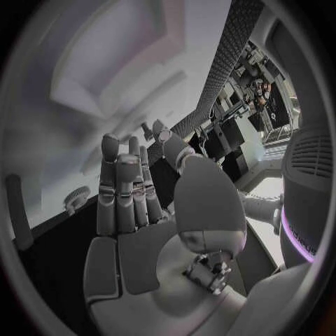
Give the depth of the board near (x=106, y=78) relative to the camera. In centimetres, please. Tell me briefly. Measured from the camera, the board near (x=106, y=78) is 4.3 cm away.
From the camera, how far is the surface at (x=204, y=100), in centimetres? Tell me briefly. Relative to the camera, the surface at (x=204, y=100) sits at a depth of 22.8 cm.
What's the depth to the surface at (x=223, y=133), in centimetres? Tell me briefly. The surface at (x=223, y=133) is at a depth of 100.2 cm.
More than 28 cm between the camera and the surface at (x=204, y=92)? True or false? False
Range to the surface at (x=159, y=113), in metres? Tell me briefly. In this image, the depth of the surface at (x=159, y=113) is roughly 0.131 m.
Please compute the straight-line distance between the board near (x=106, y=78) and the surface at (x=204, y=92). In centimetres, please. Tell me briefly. Measured point to point, the board near (x=106, y=78) and the surface at (x=204, y=92) are 21.0 cm apart.
